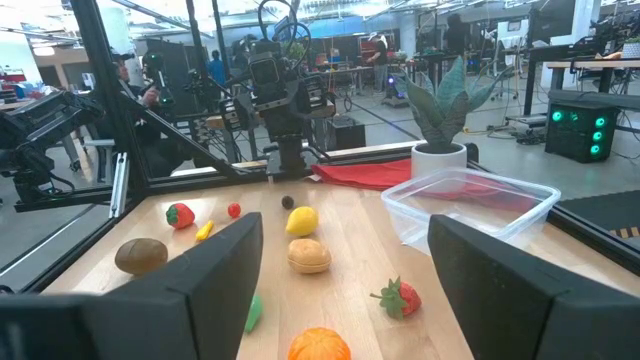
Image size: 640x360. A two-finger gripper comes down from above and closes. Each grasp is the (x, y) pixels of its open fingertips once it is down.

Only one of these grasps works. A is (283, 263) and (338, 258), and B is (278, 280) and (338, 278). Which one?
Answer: A

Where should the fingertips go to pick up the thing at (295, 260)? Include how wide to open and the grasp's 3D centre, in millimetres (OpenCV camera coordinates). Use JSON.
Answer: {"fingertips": [[283, 265], [338, 261]], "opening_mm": 72, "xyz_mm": [-11, 112, 417]}

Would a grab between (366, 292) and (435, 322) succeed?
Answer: Yes

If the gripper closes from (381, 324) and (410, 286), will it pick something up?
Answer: Yes

